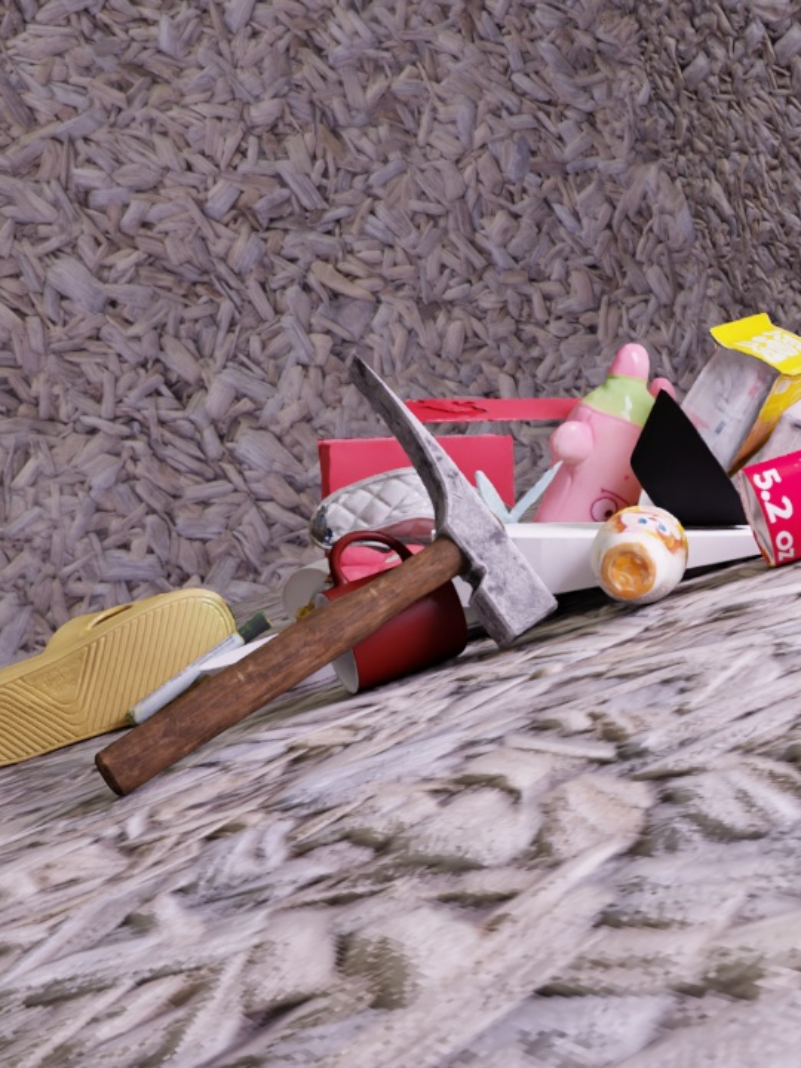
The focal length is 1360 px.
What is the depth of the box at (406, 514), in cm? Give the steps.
Endpoints: (284, 584), (512, 467)
Actual size ≈ 29.6 cm
Size in the image = √((512 − 284)² + (584 − 467)²) = 256 px
Distance from the camera = focal length × actual size ÷ size in the image = 1360 × 29.6 ÷ 256 = 157.2 cm
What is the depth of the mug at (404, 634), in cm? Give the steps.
Endpoints: (355, 531), (403, 677)
Actual size ≈ 10.5 cm
Size in the image = √((403 − 355)² + (677 − 531)²) = 154 px
Distance from the camera = focal length × actual size ÷ size in the image = 1360 × 10.5 ÷ 154 = 92.7 cm
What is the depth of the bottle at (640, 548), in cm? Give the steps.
Endpoints: (639, 505), (639, 603)
Actual size ≈ 6.5 cm
Size in the image = 603 − 505 = 98 px
Distance from the camera = focal length × actual size ÷ size in the image = 1360 × 6.5 ÷ 98 = 90.2 cm
